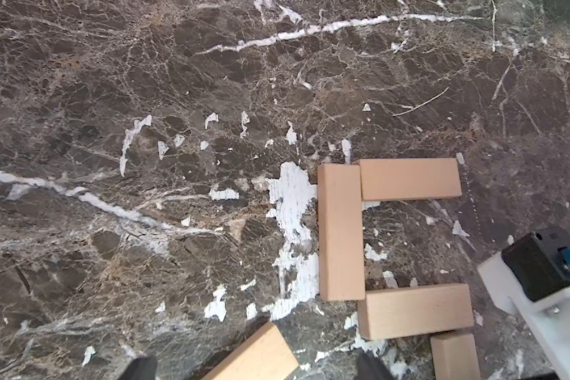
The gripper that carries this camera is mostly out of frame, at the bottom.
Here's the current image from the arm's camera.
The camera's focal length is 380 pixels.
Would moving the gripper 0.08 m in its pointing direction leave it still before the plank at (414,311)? yes
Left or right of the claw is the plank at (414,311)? right
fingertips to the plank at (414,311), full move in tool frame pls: right 0.112 m, down 0.122 m, forward 0.135 m
